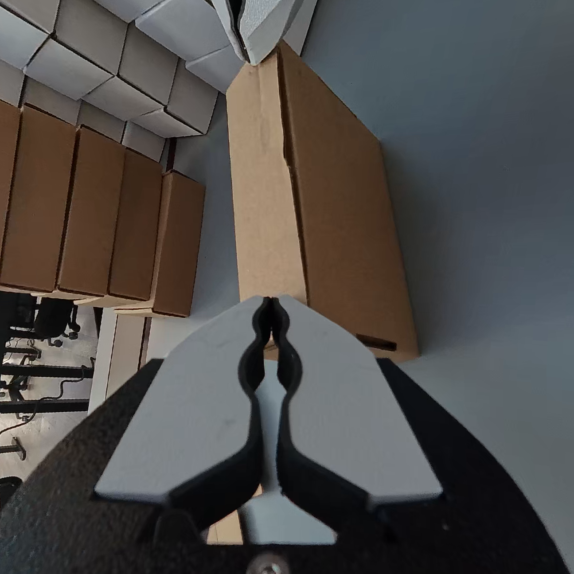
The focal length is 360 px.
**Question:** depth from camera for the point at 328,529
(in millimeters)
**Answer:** From where the picture was taken, the point at 328,529 is about 220 millimeters away.

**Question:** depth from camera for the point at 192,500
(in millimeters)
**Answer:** From where the picture was taken, the point at 192,500 is about 59 millimeters away.

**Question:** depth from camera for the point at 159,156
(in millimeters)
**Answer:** From where the picture was taken, the point at 159,156 is about 513 millimeters away.

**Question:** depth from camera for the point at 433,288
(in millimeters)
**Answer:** From where the picture was taken, the point at 433,288 is about 213 millimeters away.

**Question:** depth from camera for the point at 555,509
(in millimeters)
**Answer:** From where the picture was taken, the point at 555,509 is about 152 millimeters away.

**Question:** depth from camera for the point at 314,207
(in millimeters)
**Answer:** From where the picture was taken, the point at 314,207 is about 167 millimeters away.

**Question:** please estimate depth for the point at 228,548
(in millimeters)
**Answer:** As far as I can tell, the point at 228,548 is 47 millimeters from the camera.

